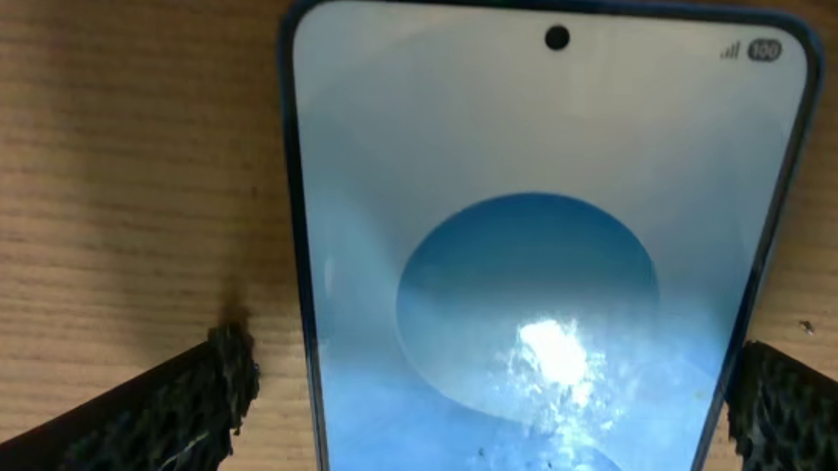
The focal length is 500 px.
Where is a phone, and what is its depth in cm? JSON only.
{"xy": [544, 139], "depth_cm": 7.4}
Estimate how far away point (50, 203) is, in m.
0.082
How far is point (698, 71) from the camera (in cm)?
7.0
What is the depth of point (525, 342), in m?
0.087
